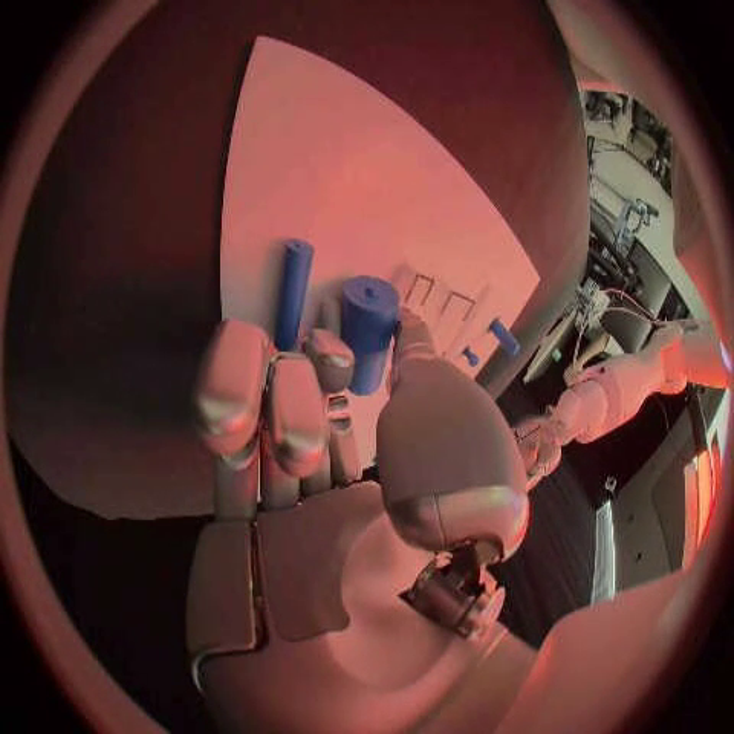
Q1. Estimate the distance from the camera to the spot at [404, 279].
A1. 0.140 m.

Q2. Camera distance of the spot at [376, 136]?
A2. It's 0.077 m away.

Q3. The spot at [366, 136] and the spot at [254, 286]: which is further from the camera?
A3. It would be the spot at [254, 286].

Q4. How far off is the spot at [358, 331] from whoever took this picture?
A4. Maybe 0.115 m.

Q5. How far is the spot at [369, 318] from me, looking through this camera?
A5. Approximately 0.109 m.

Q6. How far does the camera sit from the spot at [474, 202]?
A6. 0.121 m, roughly.

